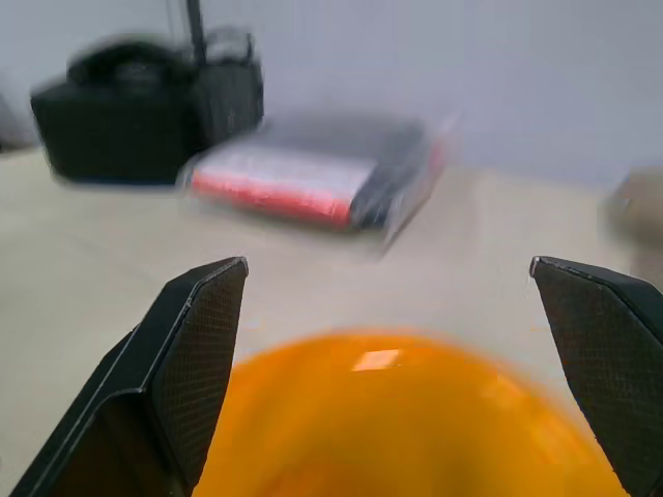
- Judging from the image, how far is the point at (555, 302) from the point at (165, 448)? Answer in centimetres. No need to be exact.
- That's roughly 8 centimeters.
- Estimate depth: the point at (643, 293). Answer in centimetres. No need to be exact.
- It's 7 centimeters away.
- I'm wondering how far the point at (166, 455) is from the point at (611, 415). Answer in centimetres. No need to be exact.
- Close to 8 centimeters.
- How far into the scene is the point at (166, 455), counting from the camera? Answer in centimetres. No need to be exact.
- 6 centimeters.
